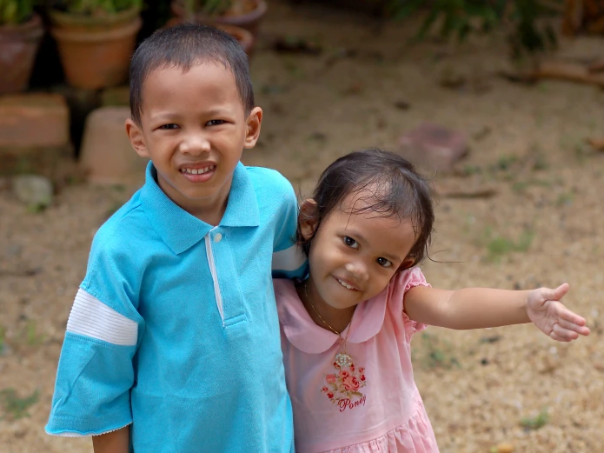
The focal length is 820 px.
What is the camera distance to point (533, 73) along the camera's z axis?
5112 millimetres

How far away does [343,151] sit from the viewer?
4.37 meters

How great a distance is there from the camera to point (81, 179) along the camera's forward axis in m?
4.07

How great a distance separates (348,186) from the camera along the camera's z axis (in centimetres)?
165

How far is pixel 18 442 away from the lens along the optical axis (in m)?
2.59

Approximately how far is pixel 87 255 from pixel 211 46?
2.22 metres

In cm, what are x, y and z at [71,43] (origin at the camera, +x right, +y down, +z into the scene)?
(-115, -91, 412)

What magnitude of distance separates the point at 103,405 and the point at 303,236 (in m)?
0.53

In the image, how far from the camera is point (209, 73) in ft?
4.61

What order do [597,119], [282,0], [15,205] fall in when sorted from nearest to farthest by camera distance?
[15,205] → [597,119] → [282,0]

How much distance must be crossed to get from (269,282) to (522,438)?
1.34 metres

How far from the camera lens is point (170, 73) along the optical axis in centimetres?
139

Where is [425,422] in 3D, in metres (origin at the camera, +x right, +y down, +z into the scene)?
(0.27, 0.43, 1.81)

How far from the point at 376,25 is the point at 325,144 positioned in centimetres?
188

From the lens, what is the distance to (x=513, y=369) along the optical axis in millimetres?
2861

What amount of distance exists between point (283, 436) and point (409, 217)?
50 centimetres

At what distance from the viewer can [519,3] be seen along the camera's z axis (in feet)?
16.4

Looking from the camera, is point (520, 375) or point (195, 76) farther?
point (520, 375)

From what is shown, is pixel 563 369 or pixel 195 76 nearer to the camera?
pixel 195 76

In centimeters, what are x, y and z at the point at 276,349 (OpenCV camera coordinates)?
(-5, 24, 159)

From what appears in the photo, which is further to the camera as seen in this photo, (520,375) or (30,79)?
(30,79)

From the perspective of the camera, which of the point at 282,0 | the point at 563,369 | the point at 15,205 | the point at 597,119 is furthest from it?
the point at 282,0

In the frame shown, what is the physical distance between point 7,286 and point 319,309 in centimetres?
198
